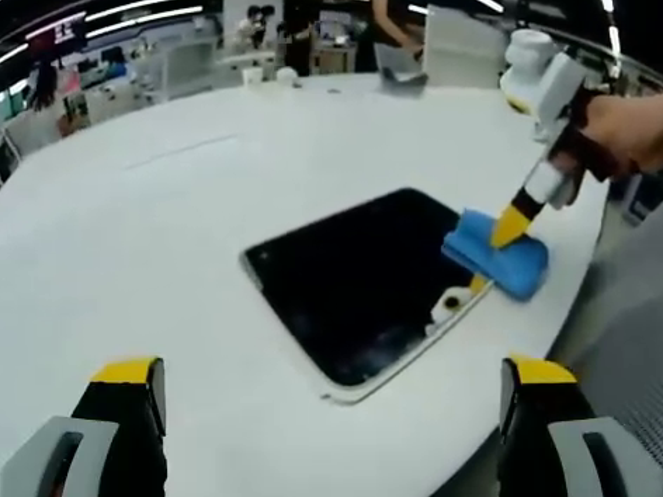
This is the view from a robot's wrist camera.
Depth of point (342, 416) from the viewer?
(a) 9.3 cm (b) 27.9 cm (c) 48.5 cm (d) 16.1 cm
(d)

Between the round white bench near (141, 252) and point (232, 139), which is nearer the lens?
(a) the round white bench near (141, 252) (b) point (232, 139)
(a)

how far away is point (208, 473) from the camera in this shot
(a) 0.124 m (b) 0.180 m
(a)

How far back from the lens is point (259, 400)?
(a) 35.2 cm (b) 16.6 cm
(b)

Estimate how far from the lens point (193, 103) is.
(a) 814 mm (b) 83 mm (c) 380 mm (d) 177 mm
(a)

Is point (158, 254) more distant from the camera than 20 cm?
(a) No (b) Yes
(b)

